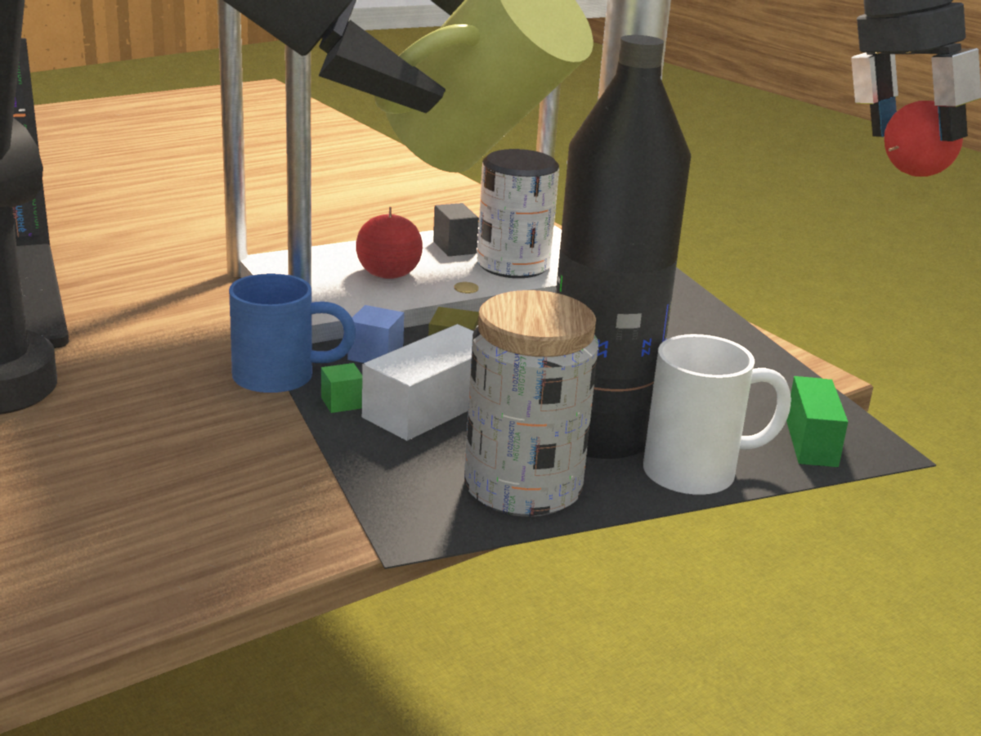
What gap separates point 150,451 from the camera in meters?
0.95

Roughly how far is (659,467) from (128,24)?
4.10 metres

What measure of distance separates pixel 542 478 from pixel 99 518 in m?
0.30

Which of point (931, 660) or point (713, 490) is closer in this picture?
point (713, 490)

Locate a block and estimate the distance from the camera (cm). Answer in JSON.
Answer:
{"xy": [455, 229], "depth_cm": 127.4}

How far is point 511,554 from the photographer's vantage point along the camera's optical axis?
6.625ft

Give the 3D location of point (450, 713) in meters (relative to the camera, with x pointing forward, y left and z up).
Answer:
(1.690, 0.053, -0.458)

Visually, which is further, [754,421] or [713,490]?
[754,421]

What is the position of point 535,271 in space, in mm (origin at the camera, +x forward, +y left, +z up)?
(1244, -43, 94)

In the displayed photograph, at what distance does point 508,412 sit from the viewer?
34.02 inches

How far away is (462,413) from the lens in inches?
40.62

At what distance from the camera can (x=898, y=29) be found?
1.08 m

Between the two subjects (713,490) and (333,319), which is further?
(333,319)

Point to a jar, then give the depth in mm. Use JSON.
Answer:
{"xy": [530, 401], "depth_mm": 856}

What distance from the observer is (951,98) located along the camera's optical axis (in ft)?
3.52

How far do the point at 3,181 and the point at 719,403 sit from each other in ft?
1.78

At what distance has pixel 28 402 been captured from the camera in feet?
3.27

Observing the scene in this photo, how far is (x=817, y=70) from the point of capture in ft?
15.03

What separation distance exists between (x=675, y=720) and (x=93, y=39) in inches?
142.86
